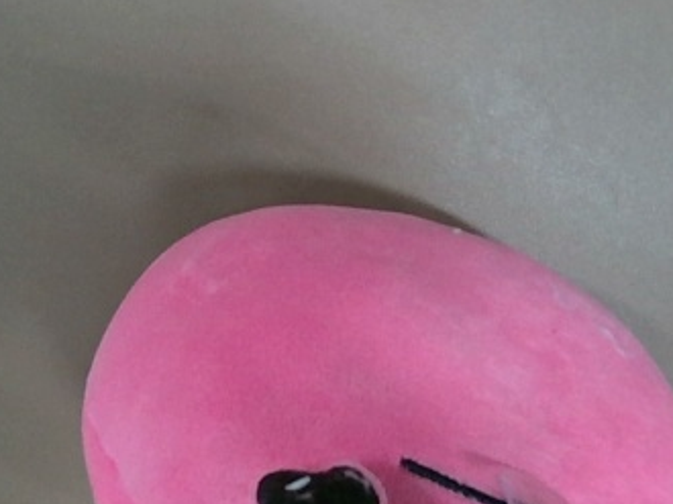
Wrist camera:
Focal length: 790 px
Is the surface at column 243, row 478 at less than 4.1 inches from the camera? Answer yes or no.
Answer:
No
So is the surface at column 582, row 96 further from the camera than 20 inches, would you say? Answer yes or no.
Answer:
No
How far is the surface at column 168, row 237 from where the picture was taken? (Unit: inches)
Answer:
11.3
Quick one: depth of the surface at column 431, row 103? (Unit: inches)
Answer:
10.7
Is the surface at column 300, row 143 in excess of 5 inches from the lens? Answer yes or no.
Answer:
Yes
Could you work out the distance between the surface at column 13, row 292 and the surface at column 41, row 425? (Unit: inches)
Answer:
2.1
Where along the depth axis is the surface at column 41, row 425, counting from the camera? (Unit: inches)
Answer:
11.9
